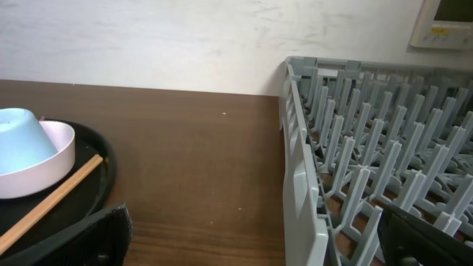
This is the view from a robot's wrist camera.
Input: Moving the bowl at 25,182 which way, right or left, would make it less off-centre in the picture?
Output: right
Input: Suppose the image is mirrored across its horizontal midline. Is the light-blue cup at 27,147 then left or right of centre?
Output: left
